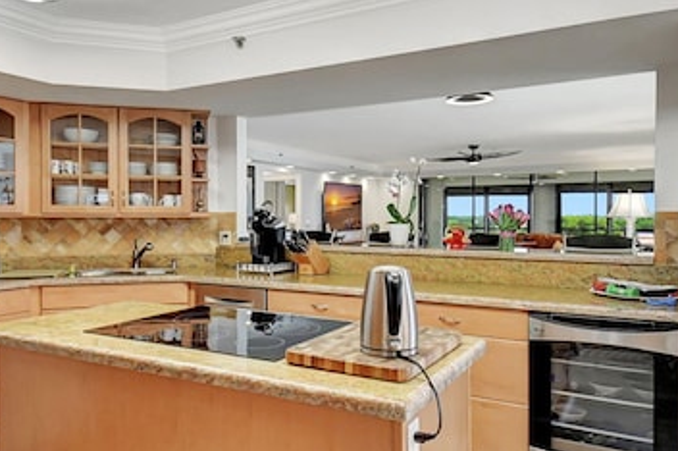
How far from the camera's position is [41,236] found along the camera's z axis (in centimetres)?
419

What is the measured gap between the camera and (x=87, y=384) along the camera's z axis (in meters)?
1.79

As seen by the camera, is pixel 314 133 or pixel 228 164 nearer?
pixel 228 164

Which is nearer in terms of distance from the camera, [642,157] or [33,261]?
[33,261]

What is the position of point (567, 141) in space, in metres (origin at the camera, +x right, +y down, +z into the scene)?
(3.22, -1.17, 8.64)

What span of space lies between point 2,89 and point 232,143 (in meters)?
1.62

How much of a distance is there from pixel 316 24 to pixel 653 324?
6.99 ft

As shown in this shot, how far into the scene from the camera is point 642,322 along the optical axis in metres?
2.59

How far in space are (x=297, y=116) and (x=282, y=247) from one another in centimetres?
259

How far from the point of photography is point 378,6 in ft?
9.64

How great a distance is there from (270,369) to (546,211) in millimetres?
12915

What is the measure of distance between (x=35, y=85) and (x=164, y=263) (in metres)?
1.58

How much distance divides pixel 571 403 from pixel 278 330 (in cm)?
160

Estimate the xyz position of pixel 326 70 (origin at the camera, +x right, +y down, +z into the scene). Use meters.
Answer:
(-0.07, -0.82, 3.20)

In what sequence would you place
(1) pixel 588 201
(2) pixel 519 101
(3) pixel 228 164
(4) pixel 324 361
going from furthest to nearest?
(1) pixel 588 201, (2) pixel 519 101, (3) pixel 228 164, (4) pixel 324 361

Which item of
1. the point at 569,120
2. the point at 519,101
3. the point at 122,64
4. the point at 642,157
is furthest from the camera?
the point at 642,157

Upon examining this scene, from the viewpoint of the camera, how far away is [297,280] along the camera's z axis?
382 cm

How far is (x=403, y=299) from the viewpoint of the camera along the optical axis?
1477 millimetres

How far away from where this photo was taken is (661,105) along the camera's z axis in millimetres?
3233

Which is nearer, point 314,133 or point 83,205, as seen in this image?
point 83,205

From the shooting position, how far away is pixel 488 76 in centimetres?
335

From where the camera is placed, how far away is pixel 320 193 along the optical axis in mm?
12397

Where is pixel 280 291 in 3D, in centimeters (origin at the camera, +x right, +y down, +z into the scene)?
(-36, 41, 358)
